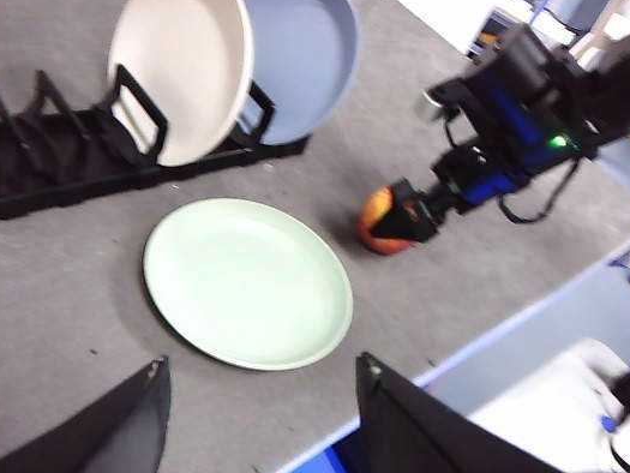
Along the gripper's axis, how far is the plate located at [247, 282] ahead of the jaws?
Answer:
38.5 cm.
Which way must you shift to be aligned with the plate located at [247, 282]: left or right?
Answer:
Left.
